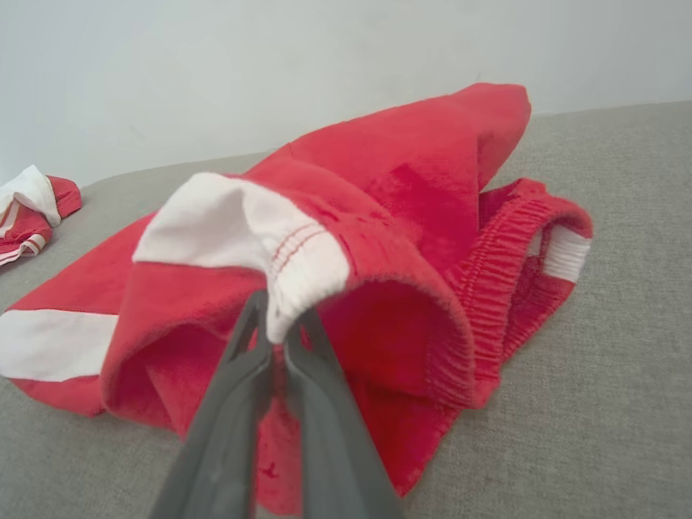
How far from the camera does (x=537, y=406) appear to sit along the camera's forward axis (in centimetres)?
14.8

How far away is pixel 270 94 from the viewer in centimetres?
61.0

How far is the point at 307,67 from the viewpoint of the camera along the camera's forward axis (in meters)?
0.574

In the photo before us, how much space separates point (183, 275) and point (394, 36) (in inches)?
19.81

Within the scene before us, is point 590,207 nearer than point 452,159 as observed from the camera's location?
No

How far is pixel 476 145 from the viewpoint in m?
0.179

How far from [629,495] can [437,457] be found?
0.057 meters

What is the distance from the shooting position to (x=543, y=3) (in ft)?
1.526

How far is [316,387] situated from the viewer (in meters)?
0.071

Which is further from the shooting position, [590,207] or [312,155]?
[590,207]

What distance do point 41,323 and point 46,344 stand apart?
1.4 centimetres

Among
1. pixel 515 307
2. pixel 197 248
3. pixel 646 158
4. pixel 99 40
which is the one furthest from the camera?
pixel 99 40

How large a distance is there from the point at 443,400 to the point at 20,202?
18.99 inches

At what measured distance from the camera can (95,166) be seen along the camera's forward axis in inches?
31.87

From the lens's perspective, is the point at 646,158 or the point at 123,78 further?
the point at 123,78

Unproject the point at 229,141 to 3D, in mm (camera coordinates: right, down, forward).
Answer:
(-200, -203, 677)

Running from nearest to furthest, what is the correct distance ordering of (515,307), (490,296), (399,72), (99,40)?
(490,296) < (515,307) < (399,72) < (99,40)

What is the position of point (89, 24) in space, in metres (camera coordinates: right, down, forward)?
(-0.424, -0.393, 0.629)

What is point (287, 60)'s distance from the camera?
575 millimetres

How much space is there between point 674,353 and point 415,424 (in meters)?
0.097

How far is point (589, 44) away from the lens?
1.543 ft

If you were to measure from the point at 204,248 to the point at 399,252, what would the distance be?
0.194ft

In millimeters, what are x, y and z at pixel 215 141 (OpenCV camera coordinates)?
(-227, -207, 686)
